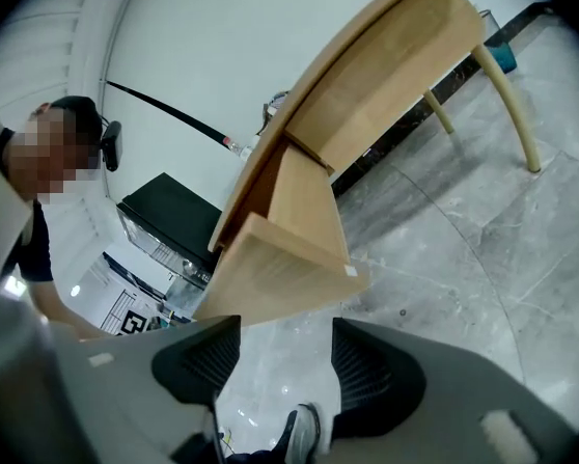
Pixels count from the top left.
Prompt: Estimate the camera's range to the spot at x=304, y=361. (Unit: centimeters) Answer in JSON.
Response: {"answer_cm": 45.0}

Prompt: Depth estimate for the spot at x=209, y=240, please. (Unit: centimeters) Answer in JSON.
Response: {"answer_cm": 80.2}

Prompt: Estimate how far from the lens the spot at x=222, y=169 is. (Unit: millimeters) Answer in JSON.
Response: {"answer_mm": 1171}

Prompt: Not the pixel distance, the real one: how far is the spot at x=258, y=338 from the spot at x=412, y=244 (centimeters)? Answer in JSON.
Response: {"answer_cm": 88.4}

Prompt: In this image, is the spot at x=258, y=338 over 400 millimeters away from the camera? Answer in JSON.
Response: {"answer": true}

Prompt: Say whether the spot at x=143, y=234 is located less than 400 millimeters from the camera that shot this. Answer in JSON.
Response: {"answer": false}

